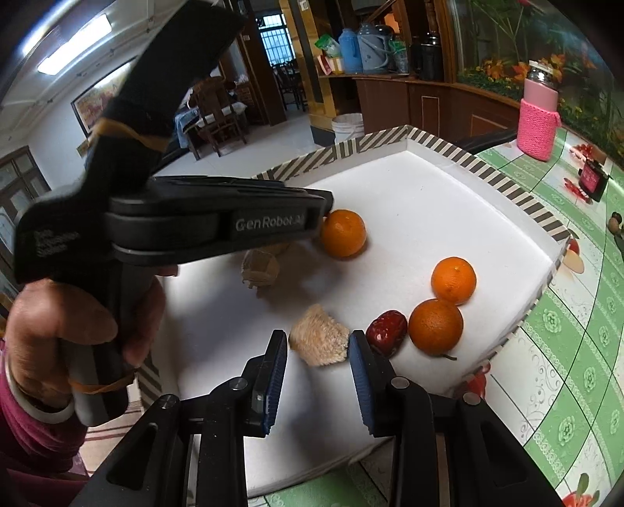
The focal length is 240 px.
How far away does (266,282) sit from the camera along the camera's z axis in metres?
0.169

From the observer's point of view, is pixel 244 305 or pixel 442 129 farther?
pixel 442 129

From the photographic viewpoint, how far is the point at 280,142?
243.9 cm

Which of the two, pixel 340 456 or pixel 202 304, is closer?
pixel 340 456

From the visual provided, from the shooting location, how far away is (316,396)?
0.125 metres

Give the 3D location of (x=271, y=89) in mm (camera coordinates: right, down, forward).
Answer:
(-613, -2732, 2670)

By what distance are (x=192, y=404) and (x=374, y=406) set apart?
6.3 centimetres

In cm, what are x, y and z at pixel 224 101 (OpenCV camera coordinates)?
(-112.9, -223.7, 229.2)

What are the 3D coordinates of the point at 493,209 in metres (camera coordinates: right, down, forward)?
(0.177, -0.068, 0.182)

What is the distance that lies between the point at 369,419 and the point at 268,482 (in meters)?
0.084

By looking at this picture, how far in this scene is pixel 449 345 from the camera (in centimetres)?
10.8

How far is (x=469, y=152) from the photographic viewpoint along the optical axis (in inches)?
10.34

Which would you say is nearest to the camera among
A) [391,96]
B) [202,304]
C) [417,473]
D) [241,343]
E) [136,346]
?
[417,473]

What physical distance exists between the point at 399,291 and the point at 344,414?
86mm

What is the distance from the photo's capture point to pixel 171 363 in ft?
0.484

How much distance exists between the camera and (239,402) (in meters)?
0.069

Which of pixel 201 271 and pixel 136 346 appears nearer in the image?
pixel 136 346

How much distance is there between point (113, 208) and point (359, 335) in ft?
0.366

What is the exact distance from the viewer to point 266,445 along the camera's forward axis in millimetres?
111

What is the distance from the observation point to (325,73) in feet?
4.374

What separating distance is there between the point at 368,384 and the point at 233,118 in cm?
332.6

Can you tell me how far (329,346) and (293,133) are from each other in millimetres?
3045

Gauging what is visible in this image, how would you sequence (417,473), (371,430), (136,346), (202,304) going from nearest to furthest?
1. (417,473)
2. (371,430)
3. (136,346)
4. (202,304)
